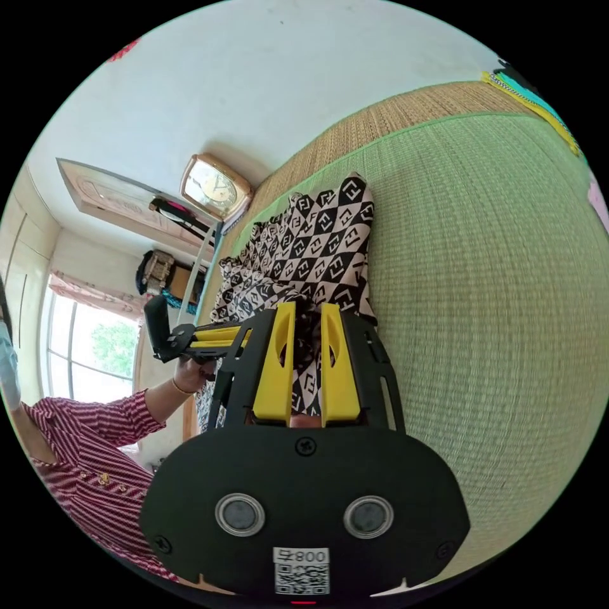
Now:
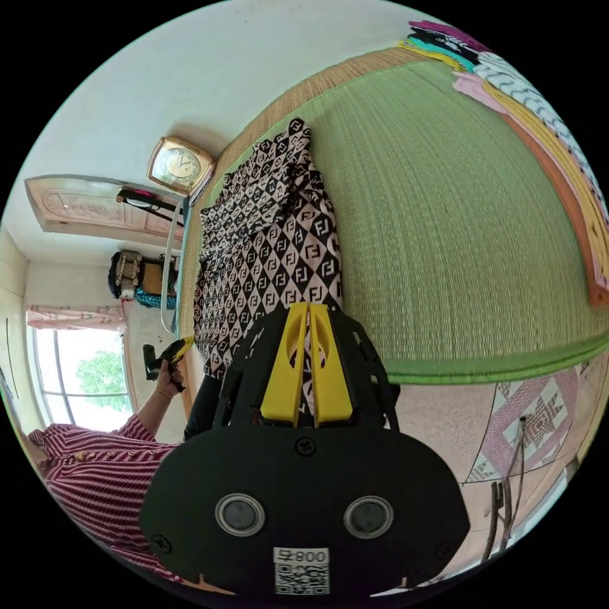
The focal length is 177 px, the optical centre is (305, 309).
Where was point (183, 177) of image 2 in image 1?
[218, 201]
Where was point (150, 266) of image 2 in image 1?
[180, 270]
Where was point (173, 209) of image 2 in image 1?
[206, 229]
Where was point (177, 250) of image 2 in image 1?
[208, 262]
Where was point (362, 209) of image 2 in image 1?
hidden
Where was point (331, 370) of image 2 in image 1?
moved
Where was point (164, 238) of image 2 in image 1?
[197, 249]
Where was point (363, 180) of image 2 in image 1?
[437, 385]
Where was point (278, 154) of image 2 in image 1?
[318, 231]
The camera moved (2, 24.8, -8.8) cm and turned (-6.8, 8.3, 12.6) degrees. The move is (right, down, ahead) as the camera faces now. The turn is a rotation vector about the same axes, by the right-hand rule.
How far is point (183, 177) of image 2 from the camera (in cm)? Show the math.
Match in image 1: (218, 201)
Lens distortion: too large to triangulate
Depth ≈ 76.5 cm
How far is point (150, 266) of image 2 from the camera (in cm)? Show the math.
Match in image 1: (180, 270)
Lens distortion: too large to triangulate
Depth ≈ 181.2 cm
